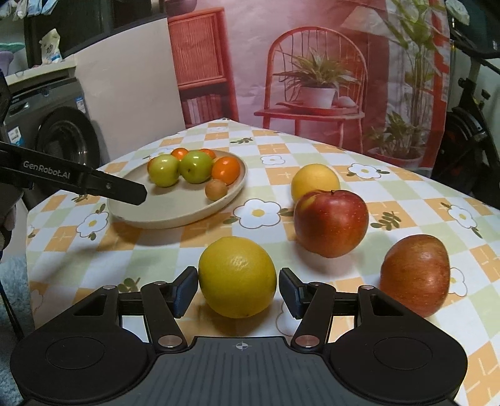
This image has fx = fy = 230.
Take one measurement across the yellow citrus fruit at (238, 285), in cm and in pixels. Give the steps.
Real size ≈ 4.9 cm
Endpoints: (234, 236), (241, 318)
Size in pixels = √((241 - 234)² + (318 - 236)²) = 82 px
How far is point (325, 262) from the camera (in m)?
0.200
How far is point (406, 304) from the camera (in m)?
0.120
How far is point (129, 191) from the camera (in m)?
0.178
